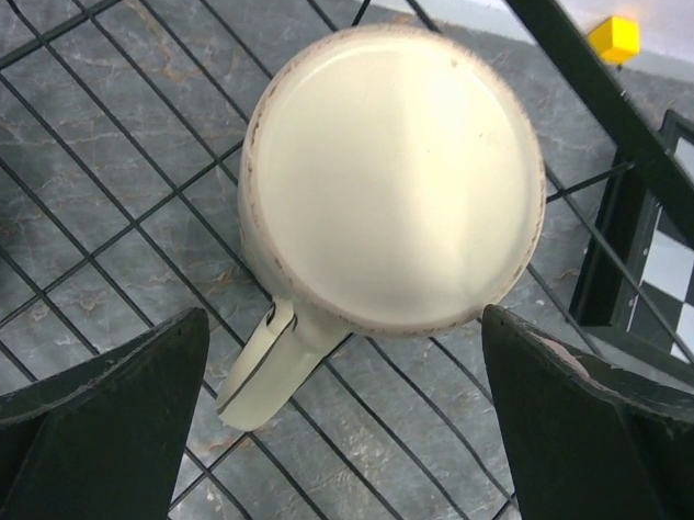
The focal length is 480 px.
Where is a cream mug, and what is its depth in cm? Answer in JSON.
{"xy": [391, 176], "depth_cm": 14.9}
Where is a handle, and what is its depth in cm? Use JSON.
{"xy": [295, 337], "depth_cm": 16.7}
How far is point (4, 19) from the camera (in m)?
0.247
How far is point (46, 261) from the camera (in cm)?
23.9
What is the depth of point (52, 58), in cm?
25.1
